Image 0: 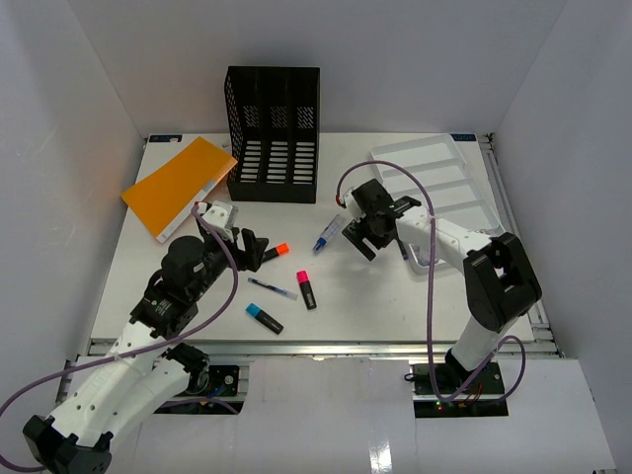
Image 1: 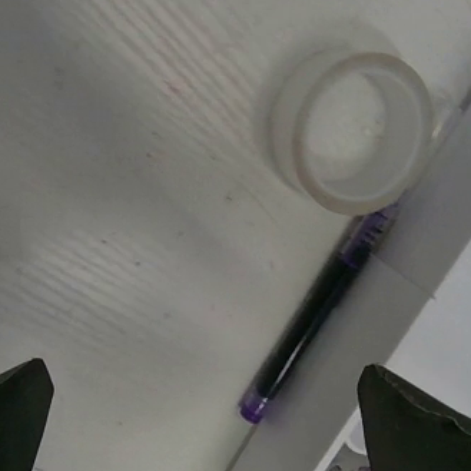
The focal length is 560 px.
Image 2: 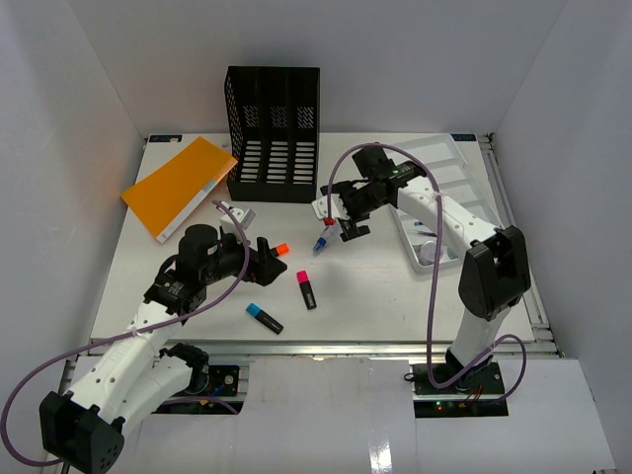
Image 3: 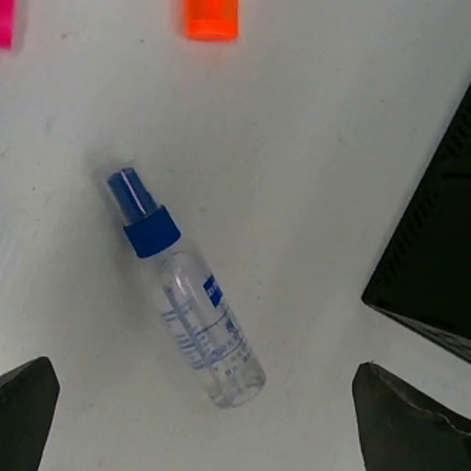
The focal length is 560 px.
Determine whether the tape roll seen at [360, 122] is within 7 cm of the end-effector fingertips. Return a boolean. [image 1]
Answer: false
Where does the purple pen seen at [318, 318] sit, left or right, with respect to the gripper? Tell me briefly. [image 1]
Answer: Right, no doubt.
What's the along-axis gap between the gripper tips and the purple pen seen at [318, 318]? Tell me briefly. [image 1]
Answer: Approximately 5.8 cm.
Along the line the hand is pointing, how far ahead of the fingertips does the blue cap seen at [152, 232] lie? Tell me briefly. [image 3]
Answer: Around 10.6 cm to go.
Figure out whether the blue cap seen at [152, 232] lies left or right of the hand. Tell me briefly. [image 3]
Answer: The blue cap seen at [152, 232]? left.
